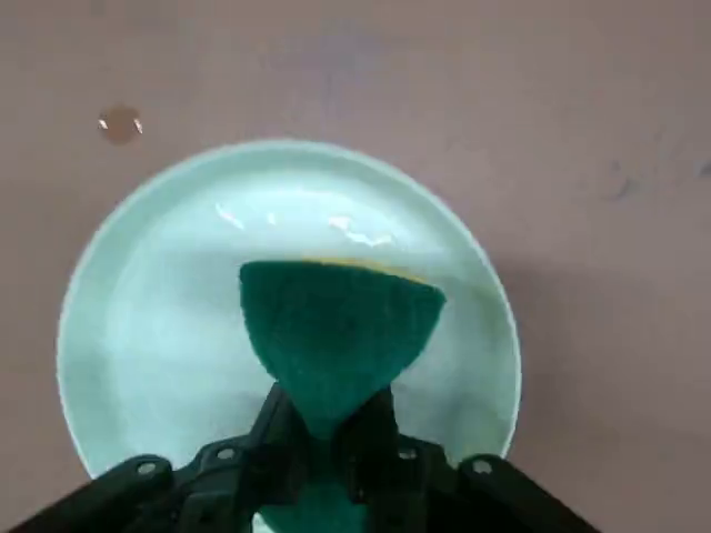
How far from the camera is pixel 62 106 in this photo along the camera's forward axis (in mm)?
180

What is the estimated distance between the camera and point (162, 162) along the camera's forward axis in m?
0.180

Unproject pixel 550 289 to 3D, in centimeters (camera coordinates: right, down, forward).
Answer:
(7.9, 0.8, 17.7)

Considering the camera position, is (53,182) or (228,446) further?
(53,182)

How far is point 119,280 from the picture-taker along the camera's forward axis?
177 mm

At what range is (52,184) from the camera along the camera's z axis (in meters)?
0.184

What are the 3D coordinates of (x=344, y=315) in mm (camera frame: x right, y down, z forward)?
(-4, 13, 120)

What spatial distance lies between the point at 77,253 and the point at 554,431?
0.222 m

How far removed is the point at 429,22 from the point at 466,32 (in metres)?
0.015

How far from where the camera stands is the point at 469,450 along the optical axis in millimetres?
176

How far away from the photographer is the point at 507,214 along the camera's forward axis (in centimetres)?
17.5

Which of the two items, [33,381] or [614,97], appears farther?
[33,381]

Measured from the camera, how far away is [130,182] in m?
0.182

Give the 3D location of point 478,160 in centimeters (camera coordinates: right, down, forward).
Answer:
(4.8, -4.5, 17.3)

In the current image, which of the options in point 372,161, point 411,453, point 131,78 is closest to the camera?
point 411,453

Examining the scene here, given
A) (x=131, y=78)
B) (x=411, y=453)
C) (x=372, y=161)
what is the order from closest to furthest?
1. (x=411, y=453)
2. (x=372, y=161)
3. (x=131, y=78)

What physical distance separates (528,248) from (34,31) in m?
0.222

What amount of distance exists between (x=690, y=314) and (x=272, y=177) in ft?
0.590

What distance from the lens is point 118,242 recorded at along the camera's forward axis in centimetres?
17.0

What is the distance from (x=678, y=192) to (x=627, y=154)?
2.6 centimetres

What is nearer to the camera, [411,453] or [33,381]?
[411,453]

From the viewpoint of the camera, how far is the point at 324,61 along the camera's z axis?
17.2 cm

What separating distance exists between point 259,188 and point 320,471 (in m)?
0.108
